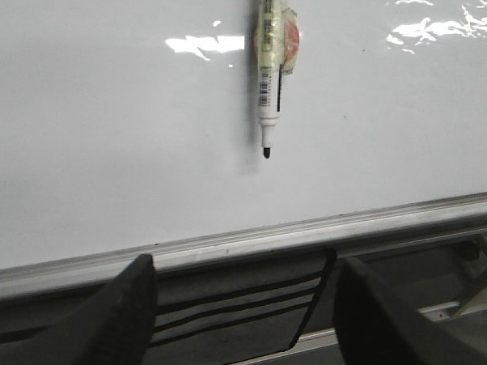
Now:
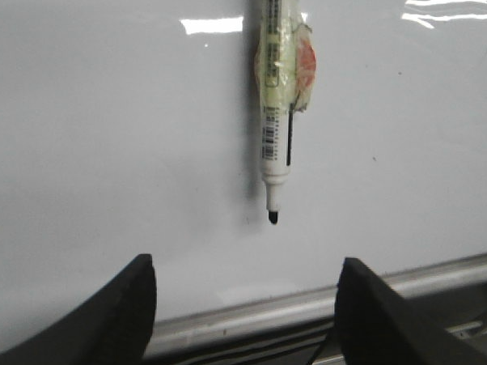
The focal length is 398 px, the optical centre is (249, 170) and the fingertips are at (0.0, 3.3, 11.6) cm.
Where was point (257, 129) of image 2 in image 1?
[255, 89]
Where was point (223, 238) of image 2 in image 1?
[228, 174]
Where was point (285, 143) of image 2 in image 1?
[276, 94]
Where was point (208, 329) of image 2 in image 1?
[214, 248]
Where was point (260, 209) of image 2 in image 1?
[257, 151]
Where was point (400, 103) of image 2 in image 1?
[364, 74]
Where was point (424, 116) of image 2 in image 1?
[383, 85]
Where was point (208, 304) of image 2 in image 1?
[214, 229]
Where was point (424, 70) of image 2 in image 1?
[383, 48]
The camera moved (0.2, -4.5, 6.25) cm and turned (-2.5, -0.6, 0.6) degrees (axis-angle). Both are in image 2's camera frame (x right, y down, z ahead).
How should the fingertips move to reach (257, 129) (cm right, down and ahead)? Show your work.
Same point in image 1: (255, 89)
Lens distortion: small
Corrected for the turn = (255, 89) rotated by (2.5, 0.6, -0.6) degrees = (258, 71)
Shift in y = 71 - 129 = -58 px
Pixels from centre = 71 - 170 = -99 px
Depth = (focal length * move down - pixels from centre * move ahead) / shift = (398 * (-4.5) - (-99) * 6.25) / (-58) = (-1791 - (-618.75)) / (-58) = -1172.25 / (-58) = 20.2 cm
Right of the camera = (x - centre x) * depth / focal length = (257 - 249) * 20.2 / 398 = 0.4 cm
Down from the camera = (y - centre y) * depth / focal length = (129 - 170) * 20.2 / 398 = -2.1 cm
Offset = (right, down, depth) - fingertips = (0.4, -2.1, 20.2) - (0.0, 3.3, 11.6) = (0.4, -5.4, 8.6) cm
If I closed now, would that point be between the fingertips? no
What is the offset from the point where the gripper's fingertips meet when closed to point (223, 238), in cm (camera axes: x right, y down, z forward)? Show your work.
Same point in image 1: (228, 174)
Lens distortion: small
Corrected for the turn = (228, 174) rotated by (2.5, 0.6, -0.6) degrees = (232, 157)
Shift in y = 157 - 238 = -81 px
Pixels from centre = 157 - 170 = -13 px
Depth = (focal length * move down - pixels from centre * move ahead) / shift = (398 * (-4.5) - (-13) * 6.25) / (-81) = (-1791 - (-81.25)) / (-81) = -1709.75 / (-81) = 21.1 cm
Right of the camera = (x - centre x) * depth / focal length = (223 - 249) * 21.1 / 398 = -1.4 cm
Down from the camera = (y - centre y) * depth / focal length = (238 - 170) * 21.1 / 398 = 3.6 cm
Offset = (right, down, depth) - fingertips = (-1.4, 3.6, 21.1) - (0.0, 3.3, 11.6) = (-1.4, 0.3, 9.5) cm
If I closed now, would that point be between the fingertips? no
